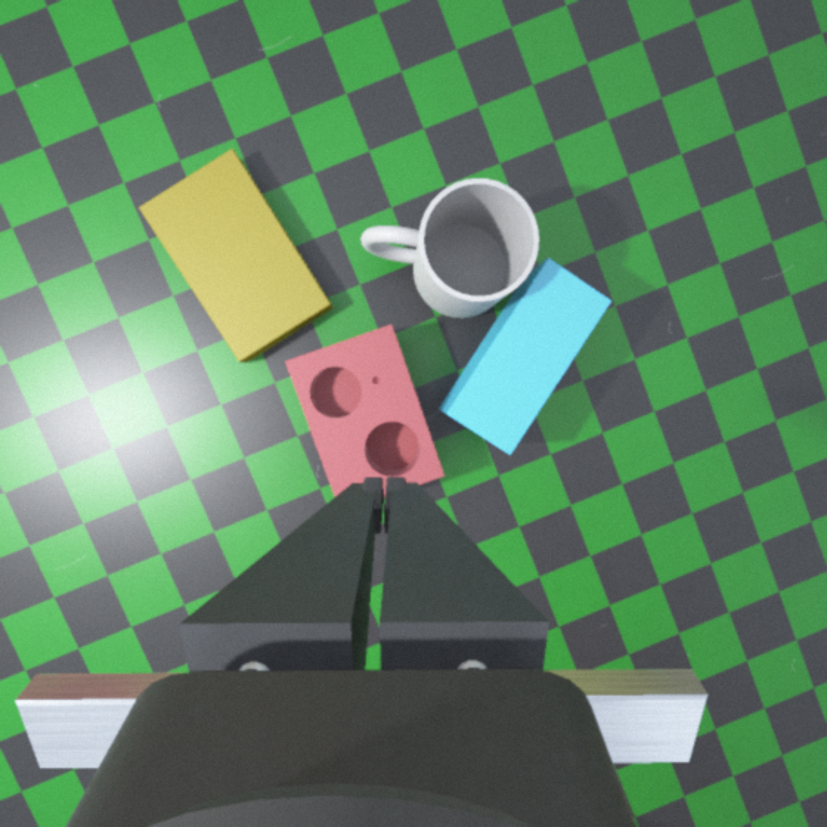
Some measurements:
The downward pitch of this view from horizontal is 86 degrees.
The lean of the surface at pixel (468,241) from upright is 90 degrees.
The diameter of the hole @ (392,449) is 4 centimeters.
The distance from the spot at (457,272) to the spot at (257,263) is 14 centimeters.
